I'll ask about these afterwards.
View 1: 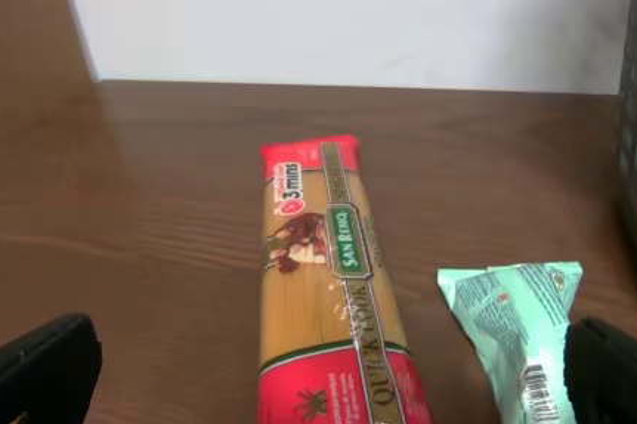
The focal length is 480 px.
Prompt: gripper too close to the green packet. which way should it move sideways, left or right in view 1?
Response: left

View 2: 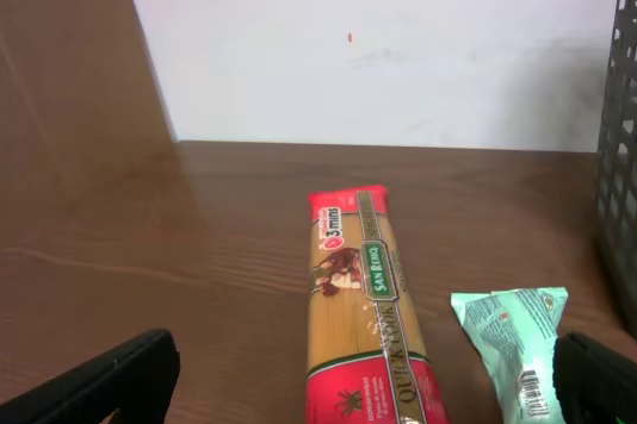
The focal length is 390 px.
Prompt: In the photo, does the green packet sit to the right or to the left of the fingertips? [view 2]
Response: right

